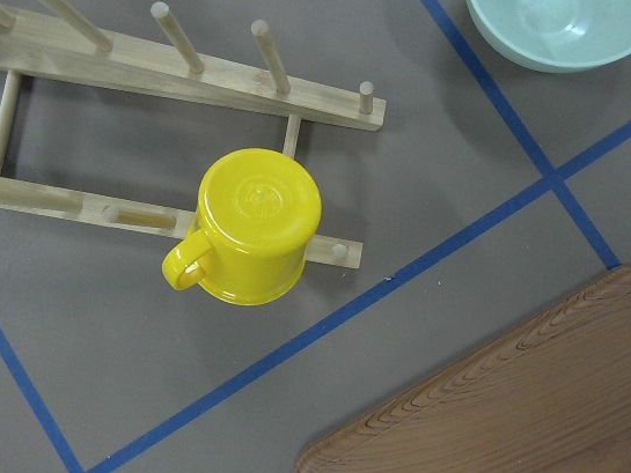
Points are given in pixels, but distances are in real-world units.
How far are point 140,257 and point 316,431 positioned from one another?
0.178 metres

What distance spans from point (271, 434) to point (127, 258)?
16.4cm

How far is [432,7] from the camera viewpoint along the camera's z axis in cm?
38.9

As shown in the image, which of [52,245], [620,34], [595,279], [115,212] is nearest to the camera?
[115,212]

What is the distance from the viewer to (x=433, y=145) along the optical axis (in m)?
0.386

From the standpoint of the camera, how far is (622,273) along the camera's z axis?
0.362 metres

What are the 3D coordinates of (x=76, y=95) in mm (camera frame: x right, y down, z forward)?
(-179, -106, 406)

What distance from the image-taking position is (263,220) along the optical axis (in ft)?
0.920

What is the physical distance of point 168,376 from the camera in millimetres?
390

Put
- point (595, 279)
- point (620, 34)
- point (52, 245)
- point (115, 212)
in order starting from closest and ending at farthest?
point (115, 212) → point (620, 34) → point (595, 279) → point (52, 245)

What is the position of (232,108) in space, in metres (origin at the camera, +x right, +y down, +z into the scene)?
(-0.061, -0.094, 0.394)

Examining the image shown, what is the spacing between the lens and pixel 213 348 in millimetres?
389

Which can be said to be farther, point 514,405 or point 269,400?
point 269,400

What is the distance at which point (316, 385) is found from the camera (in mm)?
382

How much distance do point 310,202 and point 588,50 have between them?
0.738 feet

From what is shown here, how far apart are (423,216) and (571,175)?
109 millimetres

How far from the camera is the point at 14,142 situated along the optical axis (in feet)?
1.334

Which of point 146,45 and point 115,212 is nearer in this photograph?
point 115,212

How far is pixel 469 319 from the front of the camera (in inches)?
14.82

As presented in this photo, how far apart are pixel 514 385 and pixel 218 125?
27.7 centimetres

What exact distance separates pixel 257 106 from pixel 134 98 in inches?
3.79

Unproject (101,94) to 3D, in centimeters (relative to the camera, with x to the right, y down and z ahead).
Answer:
(-16.0, -10.7, 40.4)
